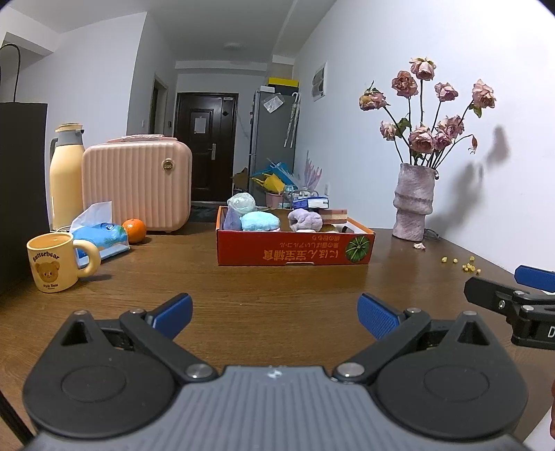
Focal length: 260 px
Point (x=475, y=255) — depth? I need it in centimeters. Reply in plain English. Looks like 64.1 cm.
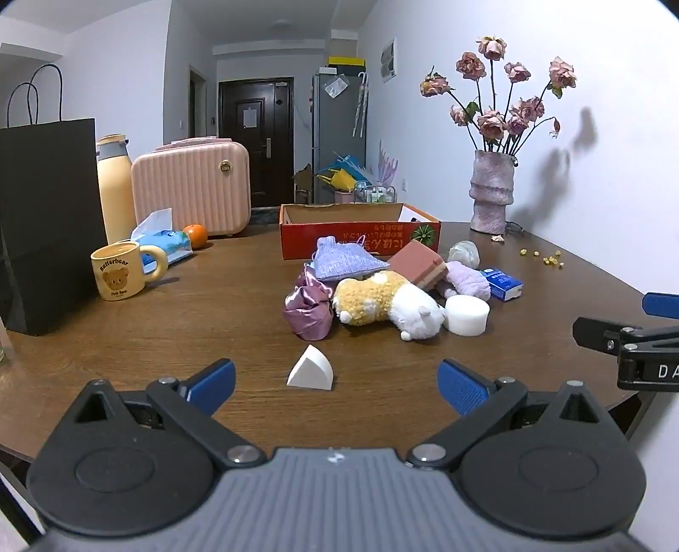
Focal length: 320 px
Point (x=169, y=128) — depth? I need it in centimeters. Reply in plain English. Looks like 245.7 cm.
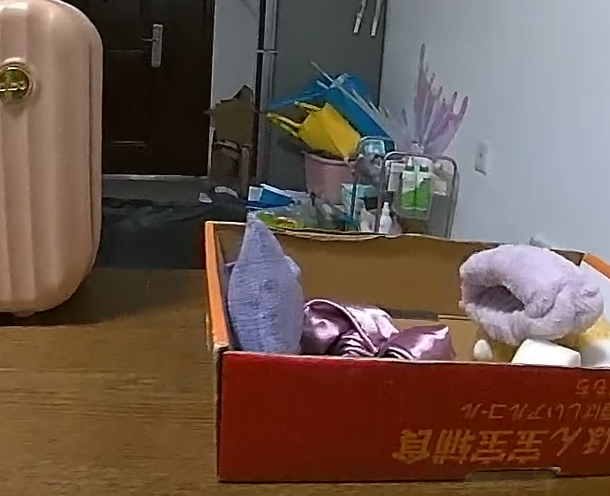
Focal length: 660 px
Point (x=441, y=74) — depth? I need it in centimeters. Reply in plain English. Looks like 223.1 cm.
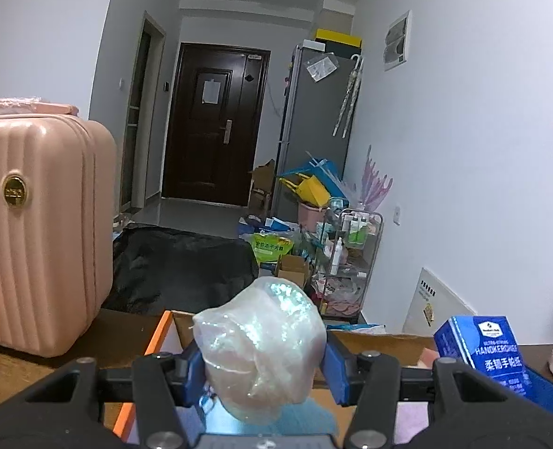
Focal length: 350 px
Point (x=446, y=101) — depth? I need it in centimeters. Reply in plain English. Looks like 129.1 cm.
